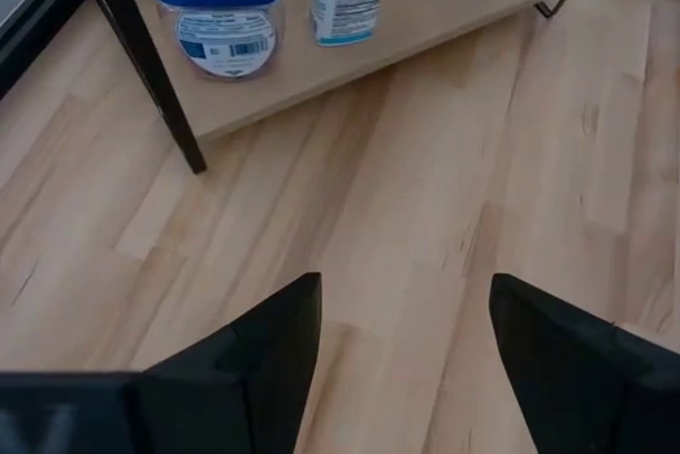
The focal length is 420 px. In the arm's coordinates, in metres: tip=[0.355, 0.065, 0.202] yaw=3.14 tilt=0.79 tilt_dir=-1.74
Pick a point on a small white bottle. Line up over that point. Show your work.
Small white bottle: at (338, 5)
Going straight down, the gripper lands at: (343, 370)
Error right in the picture ≈ -0.019 m
Error up in the picture ≈ 0.235 m
Picture right, in the arm's axes = (cos(yaw), sin(yaw)) = (cos(3.14), sin(3.14)) = (-1.000, 0.002)
Picture up, in the arm's axes = (-sin(yaw), cos(yaw)) = (-0.002, -1.000)
Move = error right * picture right + error up * picture up = -0.019 * (-1.000, 0.002) + 0.235 * (-0.002, -1.000) = (0.019, -0.235) m
Goal = tip + move = (0.355, 0.065) + (0.019, -0.235) = (0.374, -0.170) m
Distance to move = sqrt(0.019^2 + (-0.235)^2) = 0.236 m
Lined up to begin with (within 0.02 m)? 0.236 >= 0.02, so no
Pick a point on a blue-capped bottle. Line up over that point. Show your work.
Blue-capped bottle: at (222, 20)
Going straight down, the gripper lands at: (343, 370)
Error right in the picture ≈ -0.089 m
Error up in the picture ≈ 0.188 m
Picture right, in the arm's axes = (cos(yaw), sin(yaw)) = (cos(3.14), sin(3.14)) = (-1.000, 0.002)
Picture up, in the arm's axes = (-sin(yaw), cos(yaw)) = (-0.002, -1.000)
Move = error right * picture right + error up * picture up = -0.089 * (-1.000, 0.002) + 0.188 * (-0.002, -1.000) = (0.089, -0.188) m
Goal = tip + move = (0.355, 0.065) + (0.089, -0.188) = (0.444, -0.123) m
Distance to move = sqrt(0.089^2 + (-0.188)^2) = 0.208 m
Lined up to begin with (within 0.02 m)? 0.208 >= 0.02, so no
